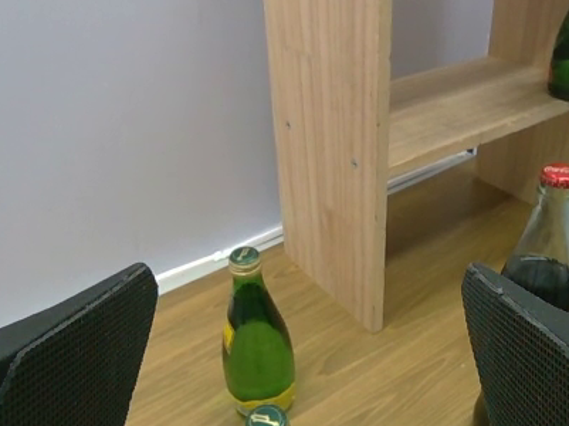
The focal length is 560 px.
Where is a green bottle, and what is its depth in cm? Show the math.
Pixel: (257, 352)
Opposite edges: (224, 332), (286, 326)
Span in the image = √((286 - 224)² + (332 - 326)²) = 62 px
True span ≈ 5.8 cm
Depth = focal length × true span / span in the image = 560 × 5.8 / 62 = 52.4 cm
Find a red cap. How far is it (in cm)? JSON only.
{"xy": [559, 175], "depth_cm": 38.0}
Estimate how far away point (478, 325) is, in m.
0.134
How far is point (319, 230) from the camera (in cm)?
67.8
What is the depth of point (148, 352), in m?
0.632
